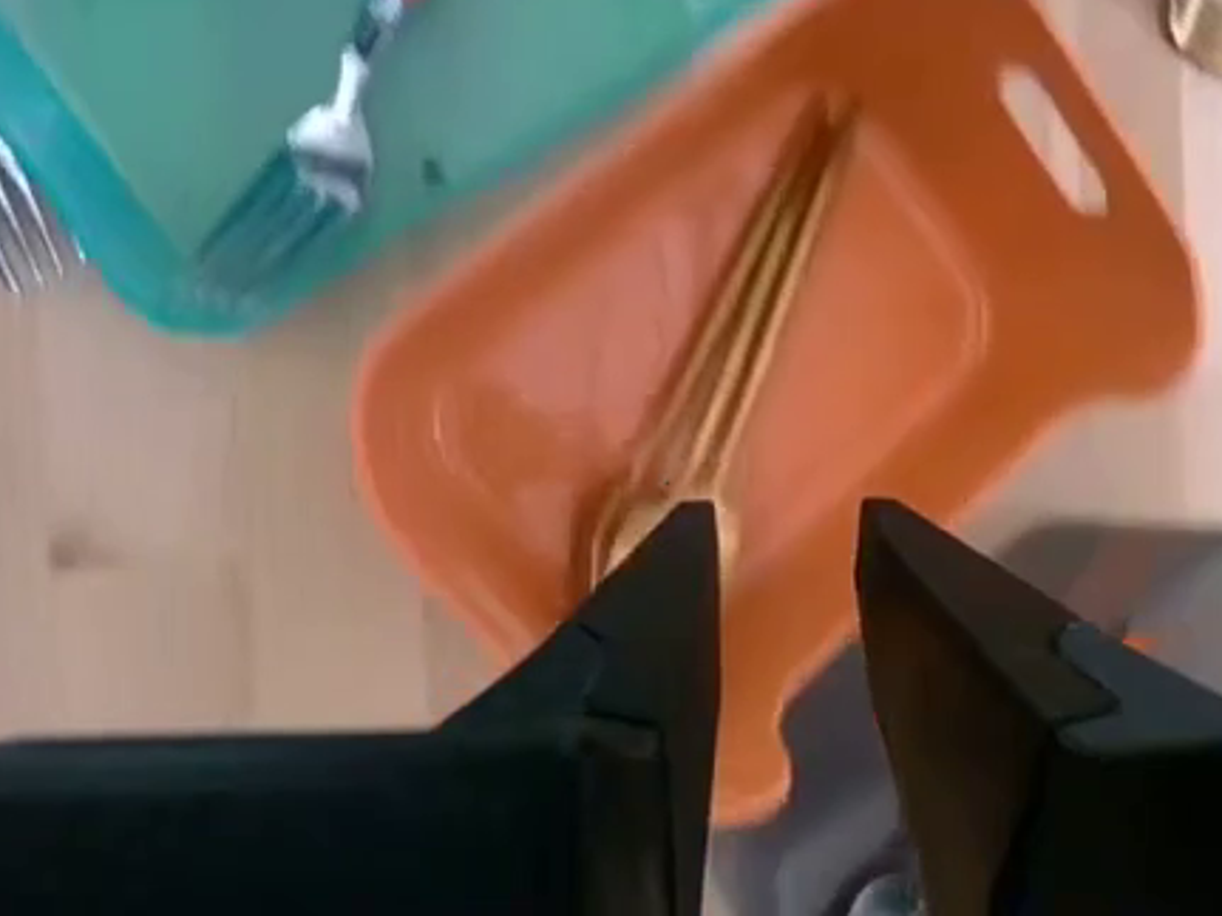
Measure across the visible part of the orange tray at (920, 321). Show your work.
Real span ≈ 20.6 cm
Opposite edges: (493, 652), (1085, 81)
Apparent span = √((1085 - 493)² + (652 - 81)²) = 822 px
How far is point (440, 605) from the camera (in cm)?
27.0
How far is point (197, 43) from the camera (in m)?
0.25
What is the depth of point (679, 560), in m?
0.09
